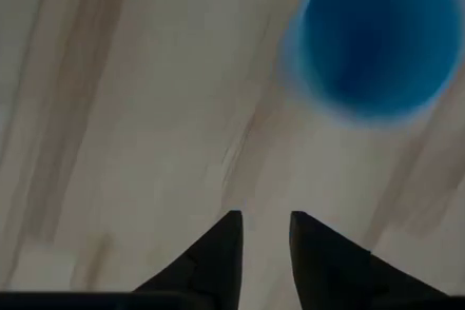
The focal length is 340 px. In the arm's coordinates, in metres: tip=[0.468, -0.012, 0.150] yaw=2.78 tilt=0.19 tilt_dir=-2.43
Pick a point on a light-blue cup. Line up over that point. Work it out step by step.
Light-blue cup: at (408, 38)
Spot straight below the gripper: (236, 161)
Gap right in the picture ≈ 0.092 m
Gap up in the picture ≈ 0.077 m
Picture right, in the arm's axes = (cos(yaw), sin(yaw)) = (cos(2.78), sin(2.78)) = (-0.935, 0.354)
Picture up, in the arm's axes = (-sin(yaw), cos(yaw)) = (-0.354, -0.935)
Move = gap right × picture right + gap up × picture up = 0.092 × (-0.935, 0.354) + 0.077 × (-0.354, -0.935) = (-0.113, -0.039) m
Target = tip + move = (0.468, -0.012) + (-0.113, -0.039) = (0.355, -0.051) m
Distance to move = √((-0.113)² + (-0.039)²) = 0.120 m
Lined up to begin with (within 0.02 m)? 0.120 ≥ 0.02, so no
